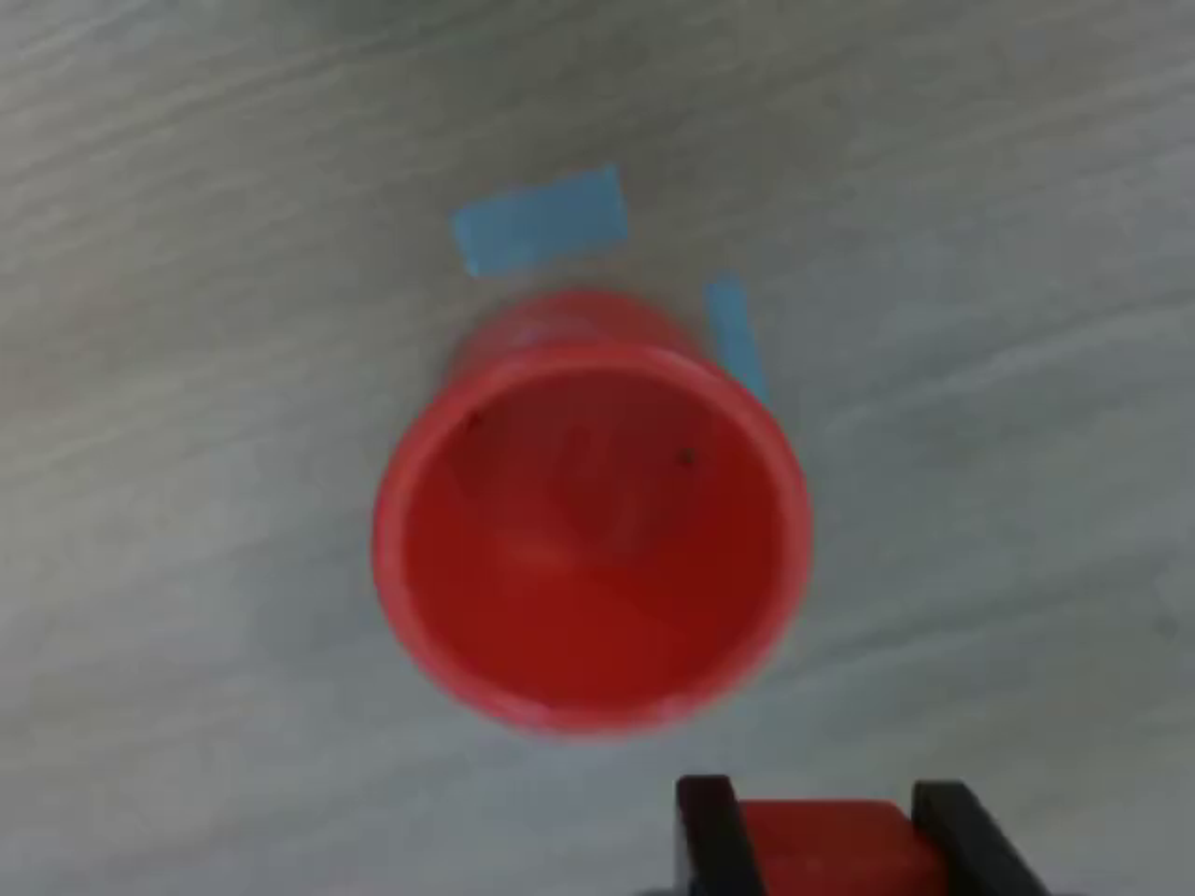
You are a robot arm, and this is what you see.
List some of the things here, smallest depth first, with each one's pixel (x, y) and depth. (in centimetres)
blue tape strip: [508, 232], 29.4 cm
blue tape strip: [725, 295], 30.4 cm
red cup: [590, 527], 31.9 cm

